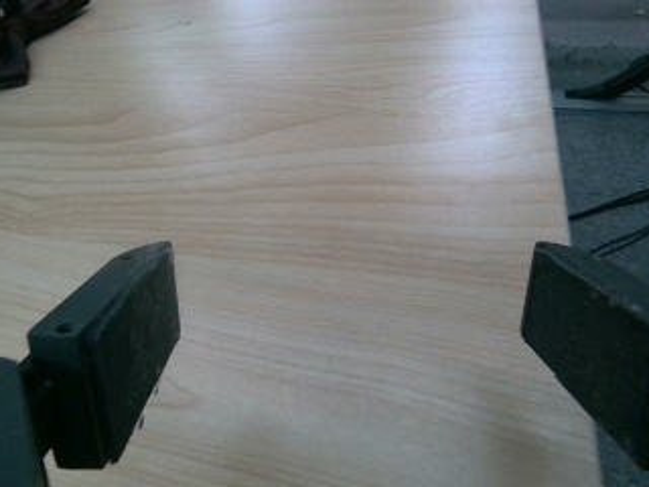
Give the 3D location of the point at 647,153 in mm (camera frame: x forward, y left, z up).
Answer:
(1105, -804, 224)

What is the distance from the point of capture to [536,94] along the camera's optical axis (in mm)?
191

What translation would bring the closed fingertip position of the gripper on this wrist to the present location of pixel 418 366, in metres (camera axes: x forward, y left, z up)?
(0.009, -0.020, -0.025)

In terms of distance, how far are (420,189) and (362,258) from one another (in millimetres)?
38

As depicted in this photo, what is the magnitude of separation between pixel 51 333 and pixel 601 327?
0.286 feet

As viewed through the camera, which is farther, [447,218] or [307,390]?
[447,218]

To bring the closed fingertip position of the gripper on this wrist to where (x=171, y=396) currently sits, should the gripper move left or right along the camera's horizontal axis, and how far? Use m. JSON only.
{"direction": "left", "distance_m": 0.050}

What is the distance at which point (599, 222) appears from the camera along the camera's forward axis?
1003 mm

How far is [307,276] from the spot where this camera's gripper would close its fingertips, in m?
0.035

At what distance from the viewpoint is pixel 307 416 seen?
116mm

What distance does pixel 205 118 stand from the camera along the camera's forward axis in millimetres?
210

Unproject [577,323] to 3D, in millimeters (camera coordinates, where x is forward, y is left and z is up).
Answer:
(80, -46, -15)

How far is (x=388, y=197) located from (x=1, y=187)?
175mm

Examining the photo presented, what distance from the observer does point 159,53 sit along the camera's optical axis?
0.259 meters

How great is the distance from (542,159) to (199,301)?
0.135 metres

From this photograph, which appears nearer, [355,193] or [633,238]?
[355,193]

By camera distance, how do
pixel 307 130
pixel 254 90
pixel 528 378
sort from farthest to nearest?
pixel 254 90 → pixel 307 130 → pixel 528 378

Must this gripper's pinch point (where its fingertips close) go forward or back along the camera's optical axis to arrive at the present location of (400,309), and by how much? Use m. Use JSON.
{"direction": "forward", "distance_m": 0.021}

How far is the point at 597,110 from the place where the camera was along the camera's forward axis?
48.41 inches

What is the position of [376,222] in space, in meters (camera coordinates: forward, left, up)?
(0.156, -0.018, 0.008)

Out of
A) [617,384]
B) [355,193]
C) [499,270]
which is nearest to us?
[617,384]

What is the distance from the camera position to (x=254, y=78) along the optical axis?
0.227 meters

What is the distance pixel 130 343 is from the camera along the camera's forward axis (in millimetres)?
76

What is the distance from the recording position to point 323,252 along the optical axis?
5.91 inches

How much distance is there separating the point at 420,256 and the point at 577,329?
67mm

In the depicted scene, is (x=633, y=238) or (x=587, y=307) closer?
(x=587, y=307)

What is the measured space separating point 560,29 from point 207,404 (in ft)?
5.870
